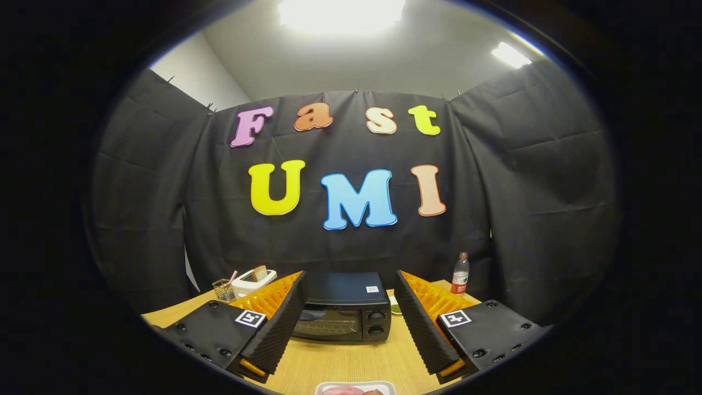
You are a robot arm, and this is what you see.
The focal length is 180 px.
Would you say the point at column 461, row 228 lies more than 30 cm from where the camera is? Yes
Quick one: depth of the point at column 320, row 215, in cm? 78.4 cm
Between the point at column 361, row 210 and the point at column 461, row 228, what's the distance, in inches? 20.7 in
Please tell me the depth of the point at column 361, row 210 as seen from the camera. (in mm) 795 mm
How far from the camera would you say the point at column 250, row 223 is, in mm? 749 mm
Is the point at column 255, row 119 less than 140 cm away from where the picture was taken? Yes
